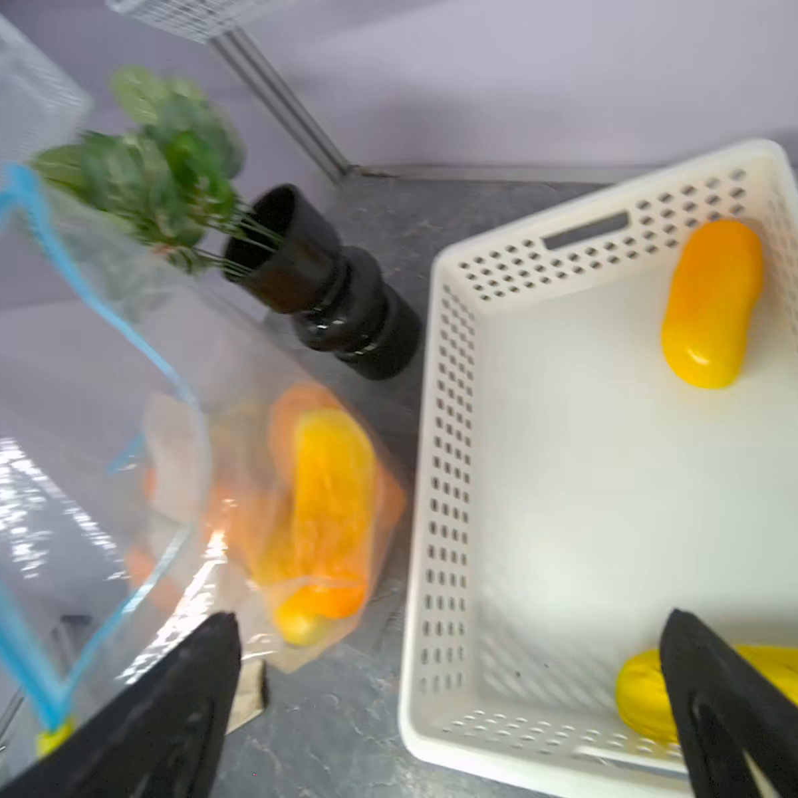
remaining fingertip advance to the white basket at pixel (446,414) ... 24.7 cm
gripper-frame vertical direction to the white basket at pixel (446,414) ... down
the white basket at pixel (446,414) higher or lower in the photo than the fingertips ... higher
